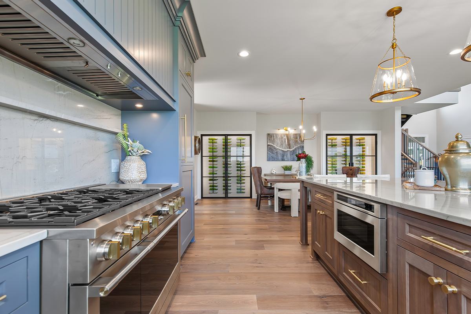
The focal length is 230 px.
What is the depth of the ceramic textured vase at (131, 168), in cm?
209.2
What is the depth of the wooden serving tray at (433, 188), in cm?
165.1
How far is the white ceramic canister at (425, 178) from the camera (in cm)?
166.3
